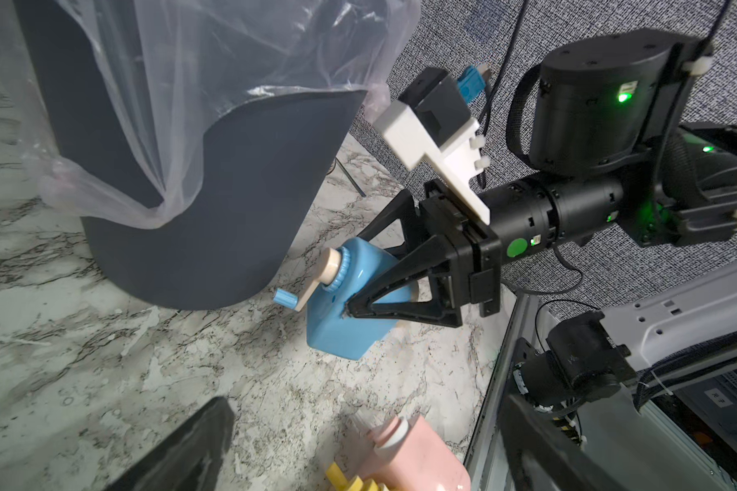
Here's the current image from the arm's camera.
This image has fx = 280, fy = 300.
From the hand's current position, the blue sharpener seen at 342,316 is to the left.
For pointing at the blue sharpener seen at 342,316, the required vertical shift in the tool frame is down.
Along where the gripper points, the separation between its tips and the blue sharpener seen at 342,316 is 9.4 centimetres.
